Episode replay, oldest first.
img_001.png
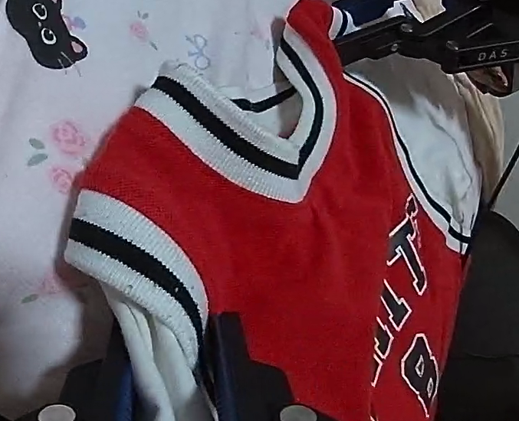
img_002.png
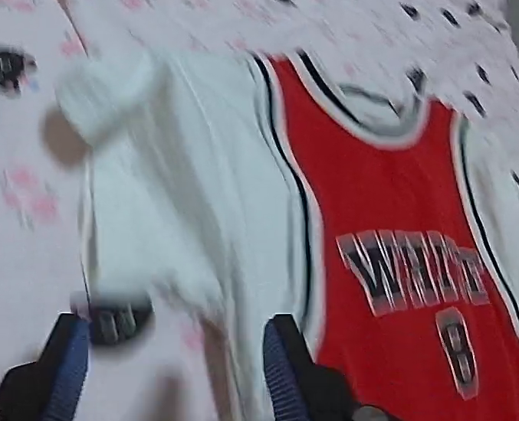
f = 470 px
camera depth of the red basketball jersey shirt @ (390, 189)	11.7 inches
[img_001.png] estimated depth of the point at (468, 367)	16.7 inches
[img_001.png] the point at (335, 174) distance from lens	7.8 inches
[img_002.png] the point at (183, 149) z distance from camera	7.8 inches
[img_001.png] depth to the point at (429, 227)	11.4 inches
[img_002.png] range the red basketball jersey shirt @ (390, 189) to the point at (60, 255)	8.2 inches
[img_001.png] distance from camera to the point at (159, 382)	3.9 inches
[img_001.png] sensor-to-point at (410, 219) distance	10.3 inches
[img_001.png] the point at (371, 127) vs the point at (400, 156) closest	the point at (371, 127)
